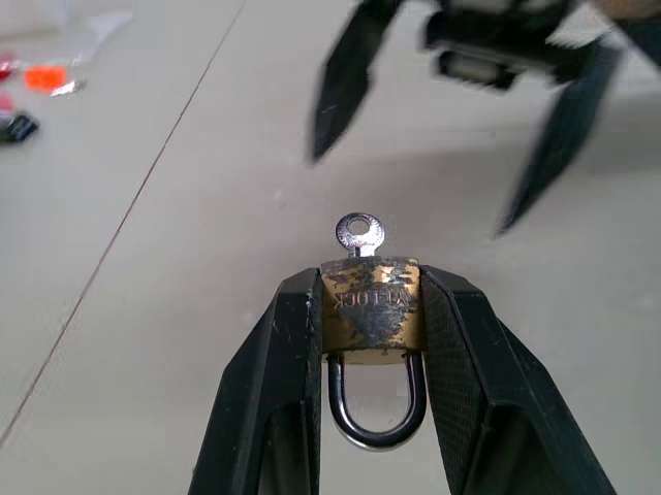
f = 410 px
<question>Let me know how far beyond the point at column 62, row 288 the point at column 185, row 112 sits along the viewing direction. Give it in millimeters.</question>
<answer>Approx. 104 mm.</answer>
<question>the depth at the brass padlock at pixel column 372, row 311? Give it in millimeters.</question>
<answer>Approx. 89 mm.</answer>
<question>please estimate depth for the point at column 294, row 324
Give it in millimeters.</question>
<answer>Approx. 70 mm.</answer>
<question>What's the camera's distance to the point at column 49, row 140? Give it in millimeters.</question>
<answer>Approx. 312 mm.</answer>
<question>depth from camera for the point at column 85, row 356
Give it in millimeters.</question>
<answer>Approx. 189 mm.</answer>
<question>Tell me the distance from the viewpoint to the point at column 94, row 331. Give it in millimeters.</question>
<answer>Approx. 197 mm.</answer>
